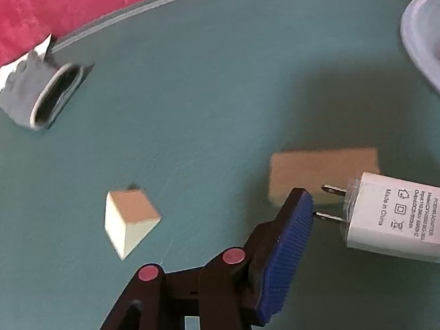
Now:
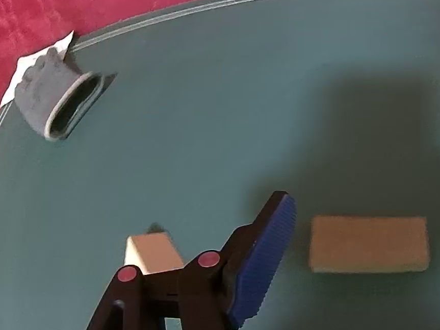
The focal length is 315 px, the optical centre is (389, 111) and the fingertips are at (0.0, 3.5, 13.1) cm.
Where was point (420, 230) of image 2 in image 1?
[374, 159]
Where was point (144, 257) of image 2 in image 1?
[123, 213]
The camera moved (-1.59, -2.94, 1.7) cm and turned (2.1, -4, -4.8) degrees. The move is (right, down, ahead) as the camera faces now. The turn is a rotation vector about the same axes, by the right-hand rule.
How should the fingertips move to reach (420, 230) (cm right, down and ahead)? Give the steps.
Same point in image 1: (374, 159)
Lens distortion: too large to triangulate
Depth: about 15.6 cm
Right of the camera: about 1.6 cm
Down from the camera: about 6.2 cm
From the fingertips = (right, down, depth) - fingertips = (1.6, 6.2, 15.6) - (0.0, 3.5, 13.1) = (1.6, 2.7, 2.5) cm
Between the fingers? no
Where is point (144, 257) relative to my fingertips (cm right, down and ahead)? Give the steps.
Same point in image 1: (123, 213)
Lens distortion: too large to triangulate
Depth: about 11.7 cm
Right of the camera: about -13.2 cm
Down from the camera: about 7.9 cm
From the fingertips = (right, down, depth) - fingertips = (-13.2, 7.9, 11.7) - (0.0, 3.5, 13.1) = (-13.2, 4.4, -1.4) cm
Between the fingers? no
